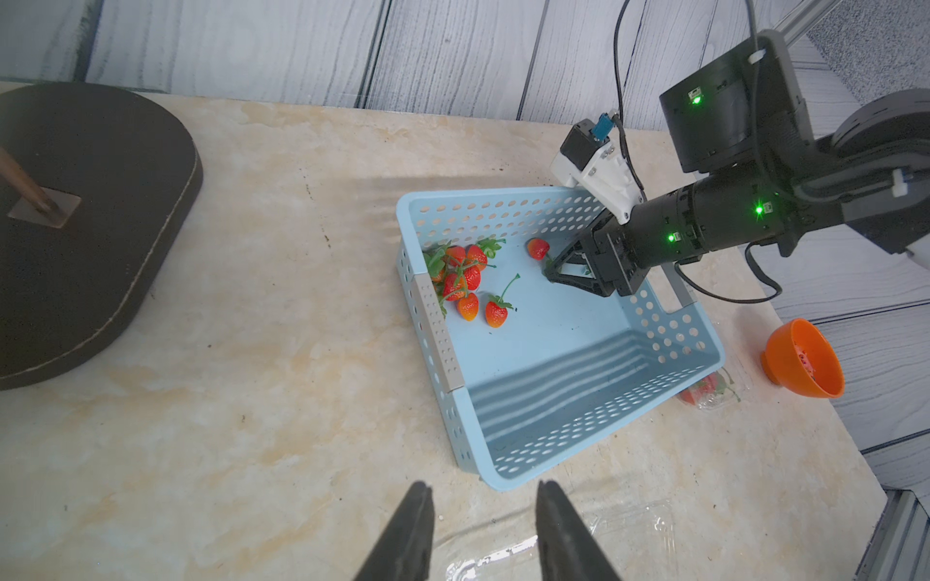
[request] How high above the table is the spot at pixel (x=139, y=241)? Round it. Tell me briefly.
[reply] It's 2 cm up.
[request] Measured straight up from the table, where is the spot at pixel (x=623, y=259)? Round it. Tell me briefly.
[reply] It's 10 cm up.
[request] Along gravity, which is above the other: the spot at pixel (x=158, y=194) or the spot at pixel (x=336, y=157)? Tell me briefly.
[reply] It's the spot at pixel (x=158, y=194).
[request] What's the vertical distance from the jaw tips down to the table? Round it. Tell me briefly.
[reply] The tips are 18 cm up.
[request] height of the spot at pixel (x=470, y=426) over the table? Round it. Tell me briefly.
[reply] Its height is 8 cm.
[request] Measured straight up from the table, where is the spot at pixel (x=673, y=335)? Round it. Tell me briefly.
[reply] Its height is 5 cm.
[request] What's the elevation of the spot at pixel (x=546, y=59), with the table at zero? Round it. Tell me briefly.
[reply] Its height is 7 cm.
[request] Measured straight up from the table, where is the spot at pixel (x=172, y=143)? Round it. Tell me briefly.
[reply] It's 2 cm up.
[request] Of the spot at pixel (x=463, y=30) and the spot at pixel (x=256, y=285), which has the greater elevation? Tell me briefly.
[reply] The spot at pixel (x=463, y=30) is higher.
